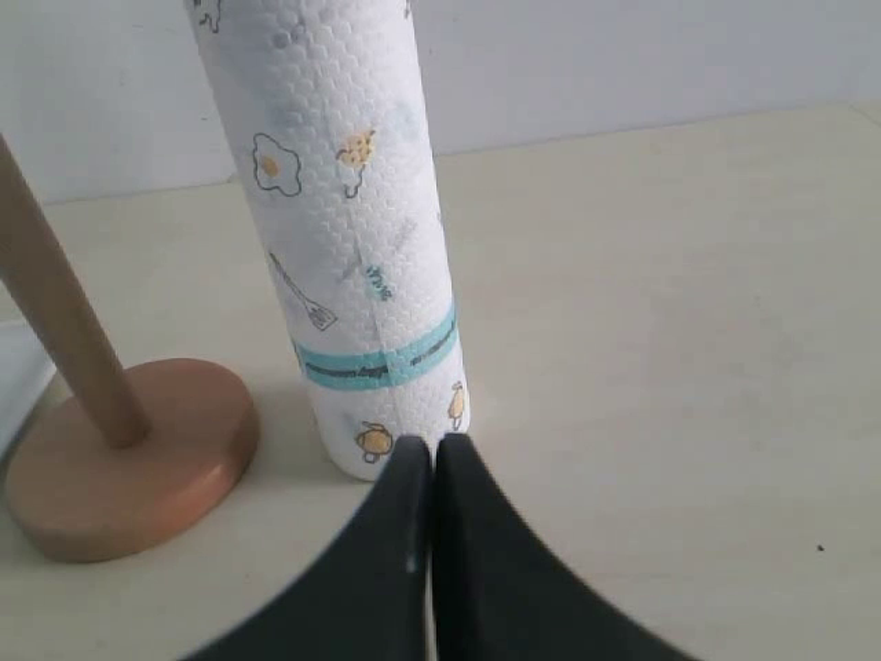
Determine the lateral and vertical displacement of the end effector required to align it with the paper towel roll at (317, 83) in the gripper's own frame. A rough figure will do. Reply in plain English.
To line the gripper up with the paper towel roll at (317, 83) in its own frame, it should move 40 mm left and 60 mm up.
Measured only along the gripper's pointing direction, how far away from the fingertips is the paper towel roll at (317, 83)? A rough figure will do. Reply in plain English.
The axial distance from the jaws to the paper towel roll is 147 mm.
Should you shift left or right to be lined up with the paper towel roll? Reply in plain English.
To bring the tool in line with the paper towel roll, nudge it left.
